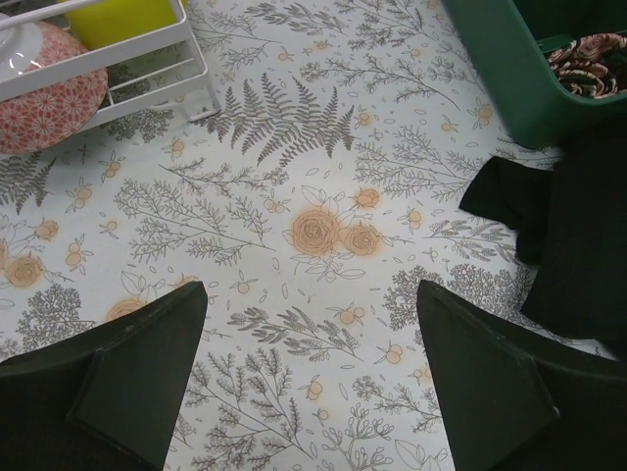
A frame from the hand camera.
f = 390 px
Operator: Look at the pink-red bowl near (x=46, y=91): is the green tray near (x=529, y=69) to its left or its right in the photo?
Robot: right
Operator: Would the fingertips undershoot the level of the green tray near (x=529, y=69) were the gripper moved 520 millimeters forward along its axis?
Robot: no
